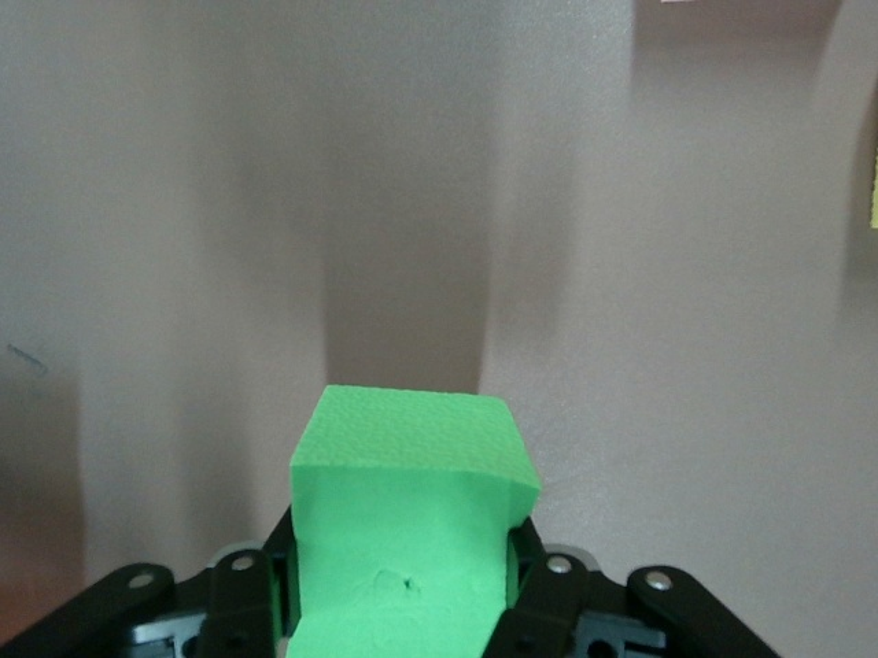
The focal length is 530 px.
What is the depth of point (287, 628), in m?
0.127
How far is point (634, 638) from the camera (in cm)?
10.2
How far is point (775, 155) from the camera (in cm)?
19.5
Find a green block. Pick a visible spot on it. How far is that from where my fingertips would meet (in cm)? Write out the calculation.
Where the fingertips would meet: pixel (410, 535), depth ≈ 16.4 cm
Green block: pixel (413, 480), depth ≈ 12.5 cm
Forward = object depth - fingertip depth = 12.5 - 16.4 = -3.9 cm
Right of the fingertips ≈ 0.3 cm
Down from the fingertips ≈ -2.8 cm
Straight-line distance = √(forward² + right² + down²) = √((-3.9)² + 0.3² + (-2.8)²) = 4.8 cm
